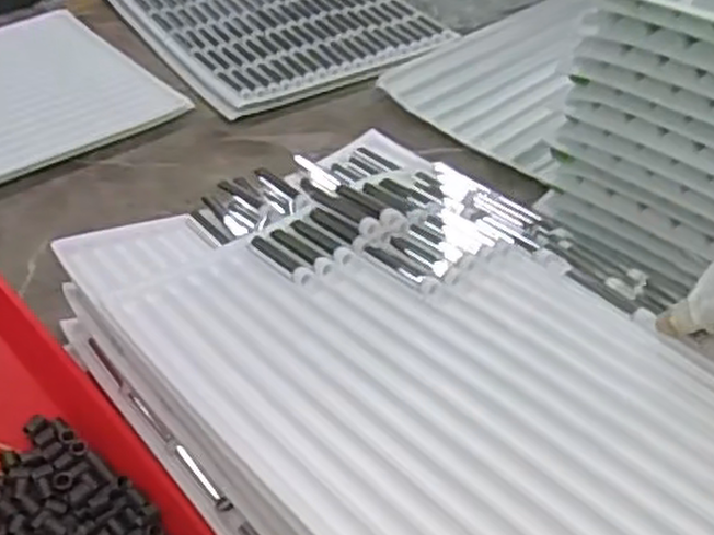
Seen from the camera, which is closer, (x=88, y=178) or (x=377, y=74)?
(x=88, y=178)

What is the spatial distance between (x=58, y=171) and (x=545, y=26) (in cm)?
59.7

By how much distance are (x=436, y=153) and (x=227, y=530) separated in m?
0.544

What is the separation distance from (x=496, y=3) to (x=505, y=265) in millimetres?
714

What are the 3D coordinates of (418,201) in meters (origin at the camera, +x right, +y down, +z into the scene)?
(0.045, -0.049, 0.645)

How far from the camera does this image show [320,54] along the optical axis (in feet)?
3.580

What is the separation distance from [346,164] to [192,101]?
14.03 inches

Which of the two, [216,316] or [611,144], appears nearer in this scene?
[216,316]

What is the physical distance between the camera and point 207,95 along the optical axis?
1.021m

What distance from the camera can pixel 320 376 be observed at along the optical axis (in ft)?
1.685

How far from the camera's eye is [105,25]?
3.855 feet

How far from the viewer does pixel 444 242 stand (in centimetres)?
59.7

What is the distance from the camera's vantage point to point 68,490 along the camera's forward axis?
553 millimetres

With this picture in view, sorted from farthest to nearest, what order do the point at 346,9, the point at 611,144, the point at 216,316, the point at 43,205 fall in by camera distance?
the point at 346,9, the point at 43,205, the point at 611,144, the point at 216,316

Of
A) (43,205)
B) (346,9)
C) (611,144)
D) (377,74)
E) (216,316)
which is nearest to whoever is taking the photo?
(216,316)

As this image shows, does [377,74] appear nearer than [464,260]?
No

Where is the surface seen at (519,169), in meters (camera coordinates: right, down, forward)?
(0.171, -0.104, 0.924)

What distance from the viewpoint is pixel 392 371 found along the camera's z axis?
511 mm

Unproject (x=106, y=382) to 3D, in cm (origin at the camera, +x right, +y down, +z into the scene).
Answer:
(-17.8, 8.1, 60.4)

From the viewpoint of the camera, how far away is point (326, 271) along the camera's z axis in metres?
0.584

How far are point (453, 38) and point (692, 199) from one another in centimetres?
52.3

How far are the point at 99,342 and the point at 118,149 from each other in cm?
40.1

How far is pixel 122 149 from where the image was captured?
95.8cm
